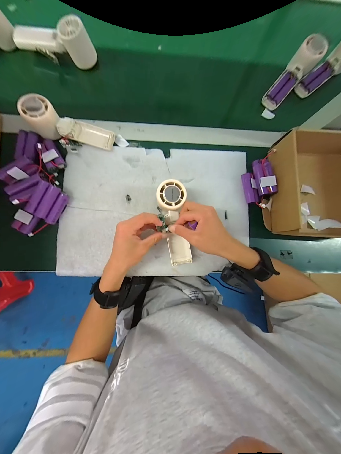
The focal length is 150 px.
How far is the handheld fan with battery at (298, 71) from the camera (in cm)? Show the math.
Edges: (323, 35), (268, 110)
Real size ~ 22.5 cm
Apparent size = sqrt((323 - 268)**2 + (110 - 35)**2) = 93 px
Distance from the camera = focal length * real size / apparent size = 150 * 22.5 / 93 = 36.3 cm
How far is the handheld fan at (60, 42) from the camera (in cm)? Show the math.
Edges: (14, 27), (97, 54)
Real size ~ 19.1 cm
Apparent size = sqrt((97 - 14)**2 + (54 - 27)**2) = 87 px
Distance from the camera = focal length * real size / apparent size = 150 * 19.1 / 87 = 32.9 cm
